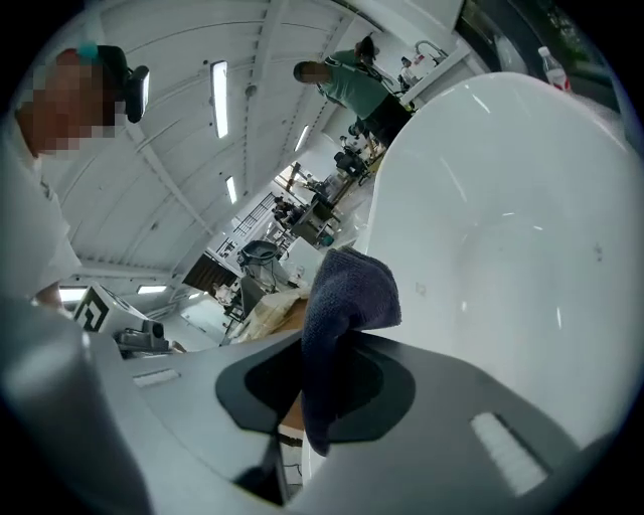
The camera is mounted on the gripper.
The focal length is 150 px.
Prompt: How far away from the viewer does point x=371, y=165 sit in meters? Just the number.
Response: 2.63

Prompt: Is the cloth at pixel x=347, y=303 less than 0.04 m from the camera? Reply YES or NO.
Response: NO

Prompt: Tell me the distance from the viewpoint to point x=316, y=207. Use meters. Just the number.
Response: 3.50

Prompt: What is the depth value of point x=374, y=366 in meters? Just the number.
Response: 0.06

